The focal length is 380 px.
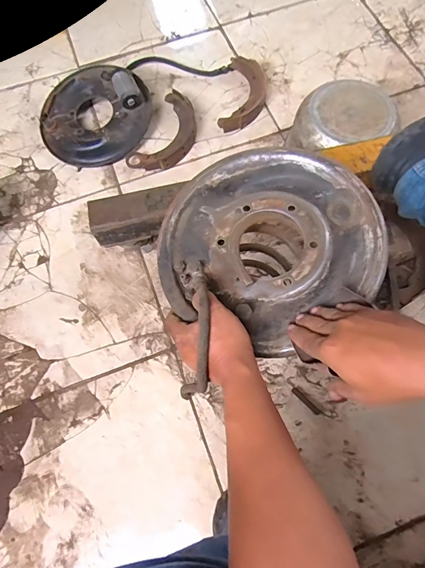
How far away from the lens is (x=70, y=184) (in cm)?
86.3

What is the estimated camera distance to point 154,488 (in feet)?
2.085

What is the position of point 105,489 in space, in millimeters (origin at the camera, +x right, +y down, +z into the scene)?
(-182, 348, 638)

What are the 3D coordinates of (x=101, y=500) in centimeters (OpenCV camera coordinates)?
(-18.7, 36.4, 63.3)

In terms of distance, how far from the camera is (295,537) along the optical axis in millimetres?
241

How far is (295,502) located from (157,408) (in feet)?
1.498

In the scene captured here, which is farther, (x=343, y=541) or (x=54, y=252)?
(x=54, y=252)

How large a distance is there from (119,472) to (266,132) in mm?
784

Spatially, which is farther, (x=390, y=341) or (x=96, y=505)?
(x=96, y=505)

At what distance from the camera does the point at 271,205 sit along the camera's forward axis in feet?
1.582

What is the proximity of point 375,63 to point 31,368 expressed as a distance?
1077 mm

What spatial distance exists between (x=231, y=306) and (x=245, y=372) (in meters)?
0.108

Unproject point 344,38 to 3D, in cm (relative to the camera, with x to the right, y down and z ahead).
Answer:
(34.6, -64.0, 98.3)

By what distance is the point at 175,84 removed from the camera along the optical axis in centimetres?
95.0

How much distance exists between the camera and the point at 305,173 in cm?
48.8

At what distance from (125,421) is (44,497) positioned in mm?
177

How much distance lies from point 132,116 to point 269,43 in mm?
435

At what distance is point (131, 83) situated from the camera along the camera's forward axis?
2.798 ft

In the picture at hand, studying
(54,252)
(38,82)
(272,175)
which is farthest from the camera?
(38,82)

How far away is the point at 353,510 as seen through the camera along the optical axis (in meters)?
0.612

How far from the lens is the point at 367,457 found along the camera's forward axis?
0.643 meters

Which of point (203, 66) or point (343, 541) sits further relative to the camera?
point (203, 66)

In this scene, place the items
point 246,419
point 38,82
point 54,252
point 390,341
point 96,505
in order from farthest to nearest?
point 38,82, point 54,252, point 96,505, point 246,419, point 390,341
